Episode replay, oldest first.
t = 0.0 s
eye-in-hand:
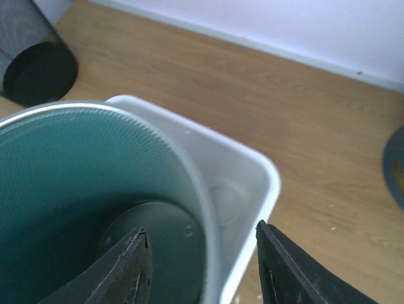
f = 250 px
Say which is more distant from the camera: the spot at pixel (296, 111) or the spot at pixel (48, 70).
The spot at pixel (48, 70)
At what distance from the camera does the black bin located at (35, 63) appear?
~0.614 m
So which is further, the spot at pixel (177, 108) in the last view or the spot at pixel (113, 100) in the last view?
The spot at pixel (177, 108) in the last view
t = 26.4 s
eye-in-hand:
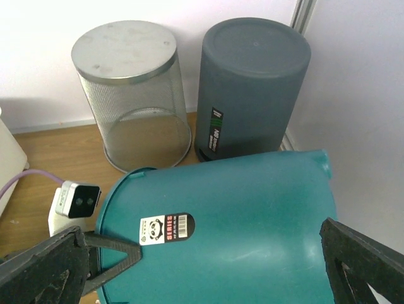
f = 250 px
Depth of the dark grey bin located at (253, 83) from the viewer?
~0.385 m
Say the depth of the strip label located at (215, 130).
~0.491 m
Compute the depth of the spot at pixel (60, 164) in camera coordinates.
~0.608 m
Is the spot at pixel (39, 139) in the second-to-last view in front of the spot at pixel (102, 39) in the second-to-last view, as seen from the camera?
Yes
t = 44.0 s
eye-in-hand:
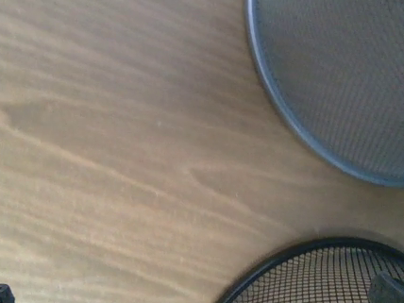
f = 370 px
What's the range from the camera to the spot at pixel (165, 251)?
~0.211 m
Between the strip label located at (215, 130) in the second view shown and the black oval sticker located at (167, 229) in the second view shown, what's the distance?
~0.263 m
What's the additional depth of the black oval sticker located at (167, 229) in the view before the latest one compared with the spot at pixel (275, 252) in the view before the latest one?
~0.040 m
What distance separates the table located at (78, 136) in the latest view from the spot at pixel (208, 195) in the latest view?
~0.083 m
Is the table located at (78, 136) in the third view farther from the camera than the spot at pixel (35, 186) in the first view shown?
No
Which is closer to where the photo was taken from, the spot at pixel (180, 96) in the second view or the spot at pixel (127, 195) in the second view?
The spot at pixel (127, 195) in the second view
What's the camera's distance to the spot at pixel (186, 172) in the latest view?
~0.220 m
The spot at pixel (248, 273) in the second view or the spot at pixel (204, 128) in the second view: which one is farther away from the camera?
The spot at pixel (204, 128) in the second view
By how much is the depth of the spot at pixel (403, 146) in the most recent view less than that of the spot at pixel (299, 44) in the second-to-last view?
0.158 m
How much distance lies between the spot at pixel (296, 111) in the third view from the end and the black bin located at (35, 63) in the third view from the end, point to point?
~0.640 m
